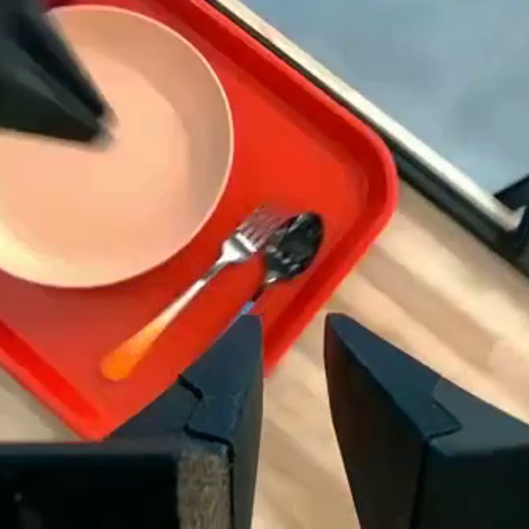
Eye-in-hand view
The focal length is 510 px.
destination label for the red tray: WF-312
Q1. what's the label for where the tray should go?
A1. the tray should go to WF-312.

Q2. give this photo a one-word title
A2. tableware

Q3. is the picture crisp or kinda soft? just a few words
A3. a bit soft and blurry

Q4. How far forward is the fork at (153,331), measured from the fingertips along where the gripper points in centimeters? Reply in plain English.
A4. Only counting the approach direction, the fork at (153,331) is forward of the fingertip plane by 28.3 cm.

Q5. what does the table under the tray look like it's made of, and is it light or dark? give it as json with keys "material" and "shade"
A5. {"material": "wood", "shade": "light"}

